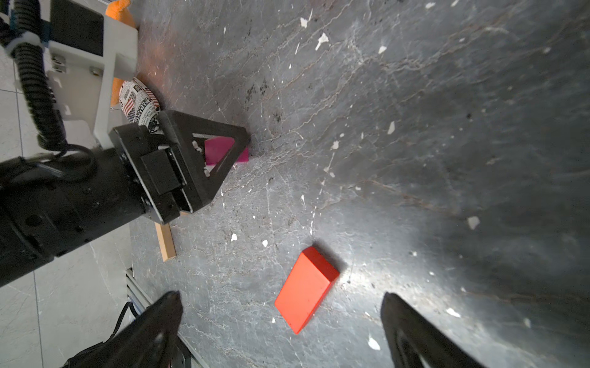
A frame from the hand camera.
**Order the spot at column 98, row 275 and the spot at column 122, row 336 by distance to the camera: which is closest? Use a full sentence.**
Of the spot at column 98, row 275 and the spot at column 122, row 336, the lower depth value goes to the spot at column 122, row 336.

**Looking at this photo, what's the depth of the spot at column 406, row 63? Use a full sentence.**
From the viewpoint of this photo, the spot at column 406, row 63 is 11.8 cm away.

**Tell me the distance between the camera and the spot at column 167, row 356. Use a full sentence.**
The camera's distance to the spot at column 167, row 356 comes out to 8.3 cm.

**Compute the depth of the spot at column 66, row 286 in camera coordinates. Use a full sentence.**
The camera's distance to the spot at column 66, row 286 comes out to 52.5 cm.

